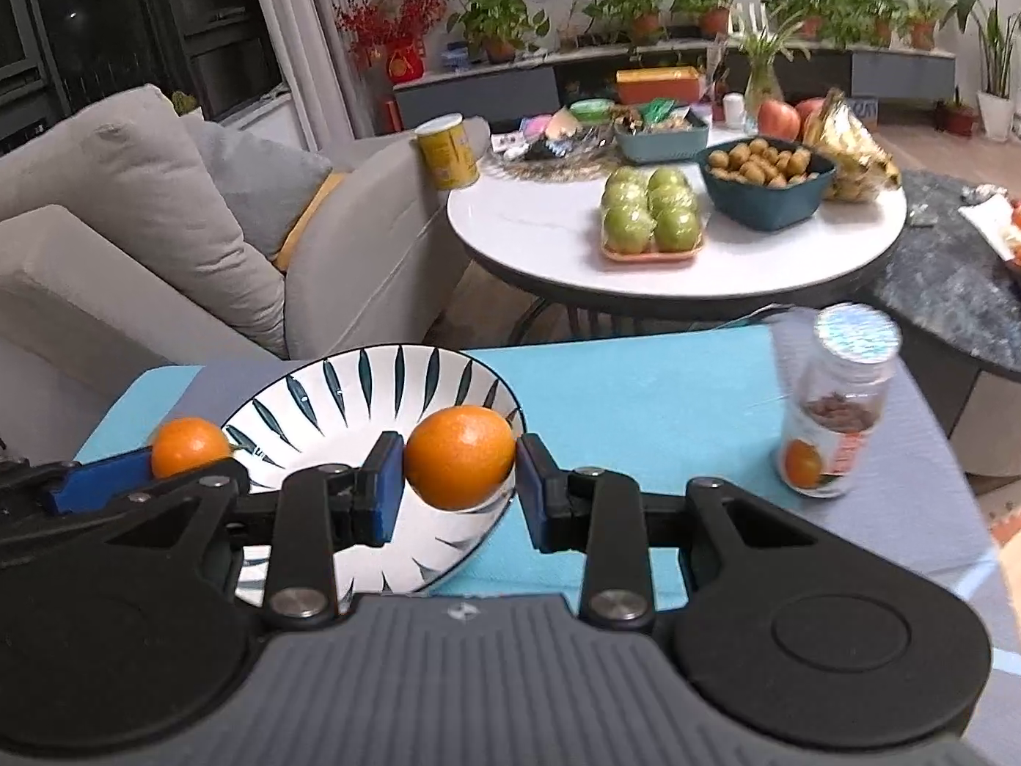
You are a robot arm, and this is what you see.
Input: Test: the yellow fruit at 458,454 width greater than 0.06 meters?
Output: nope
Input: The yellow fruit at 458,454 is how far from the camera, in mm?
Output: That's 129 millimeters.
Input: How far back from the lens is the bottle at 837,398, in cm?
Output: Roughly 18.2 centimeters from the viewpoint.
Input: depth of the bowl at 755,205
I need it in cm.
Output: 59.6 centimeters.
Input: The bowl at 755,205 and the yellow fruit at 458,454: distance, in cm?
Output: Around 61.7 centimeters.
